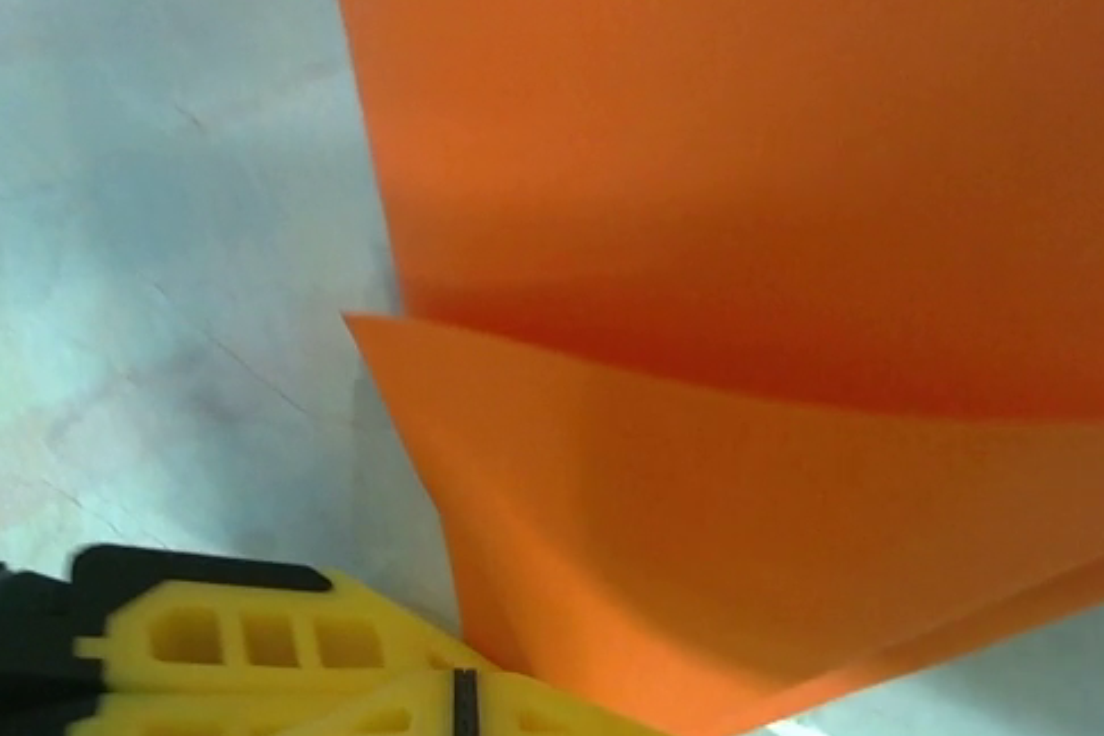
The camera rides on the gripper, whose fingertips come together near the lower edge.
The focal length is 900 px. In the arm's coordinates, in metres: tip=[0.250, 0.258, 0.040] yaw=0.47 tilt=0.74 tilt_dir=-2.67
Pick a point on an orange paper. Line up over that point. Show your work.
Orange paper: pixel (784, 139)
Where the gripper would land: (615, 589)
Offset right in the image ≈ 0.012 m
Offset up in the image ≈ 0.057 m
Image right, in the arm's axes = (cos(yaw), sin(yaw)) = (cos(0.47), sin(0.47)) = (0.892, 0.453)
Image up, in the arm's axes = (-sin(yaw), cos(yaw)) = (-0.453, 0.892)
Move = offset right × image right + offset up × image up = 0.012 × (0.892, 0.453) + 0.057 × (-0.453, 0.892) = (-0.015, 0.056) m
Target = tip + move = (0.250, 0.258) + (-0.015, 0.056) = (0.235, 0.314) m
Length of the move = √((-0.015)² + 0.056²) = 0.058 m
Already lined up (within 0.02 m)? 0.058 ≥ 0.02, so no
